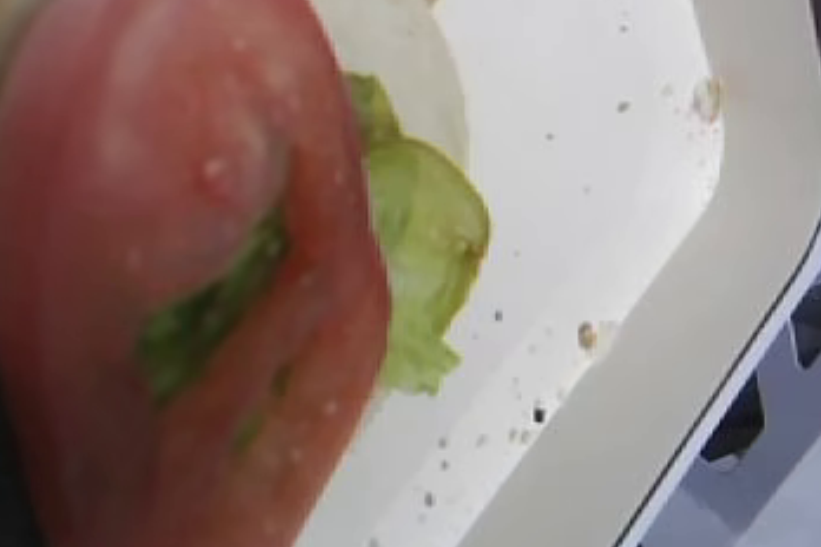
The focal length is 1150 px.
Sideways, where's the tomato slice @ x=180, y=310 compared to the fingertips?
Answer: Left 0.032m.
